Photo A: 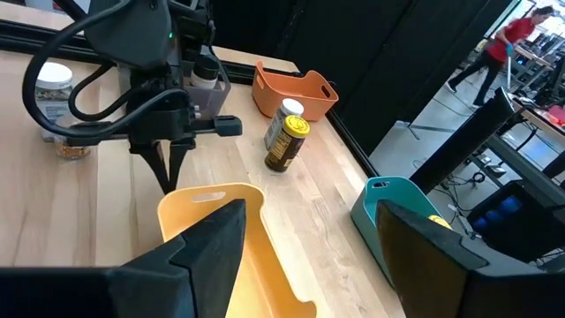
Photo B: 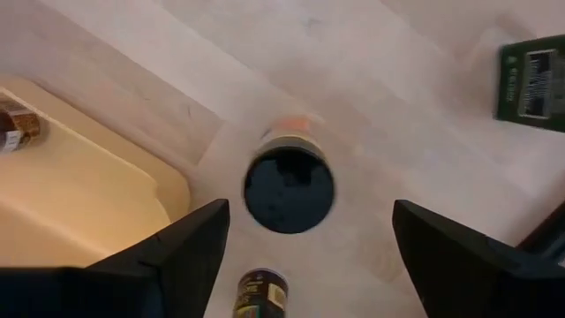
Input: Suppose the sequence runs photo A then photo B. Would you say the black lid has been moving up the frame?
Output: No
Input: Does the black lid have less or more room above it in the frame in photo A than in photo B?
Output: Less
